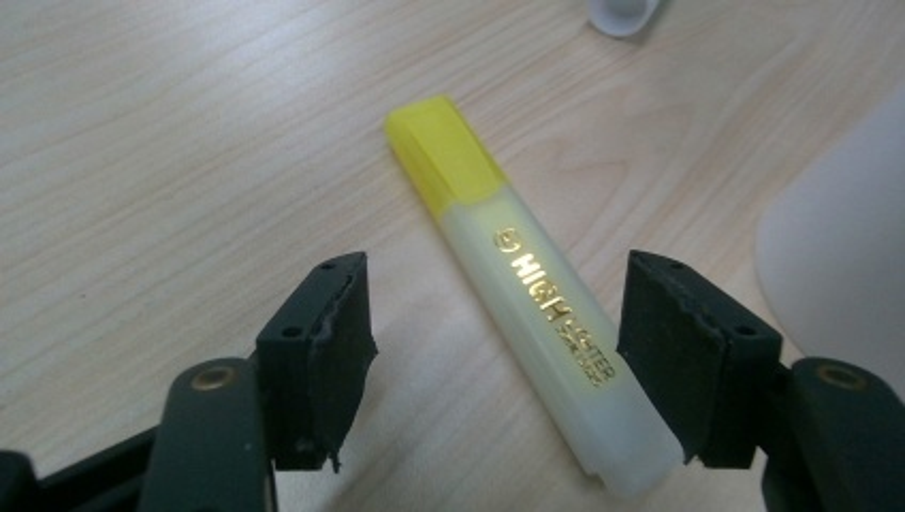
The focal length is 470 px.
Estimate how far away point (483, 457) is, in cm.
11.4
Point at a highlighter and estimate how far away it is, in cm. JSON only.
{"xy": [553, 325], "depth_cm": 11.4}
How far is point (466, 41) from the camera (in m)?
0.182
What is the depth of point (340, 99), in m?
0.165
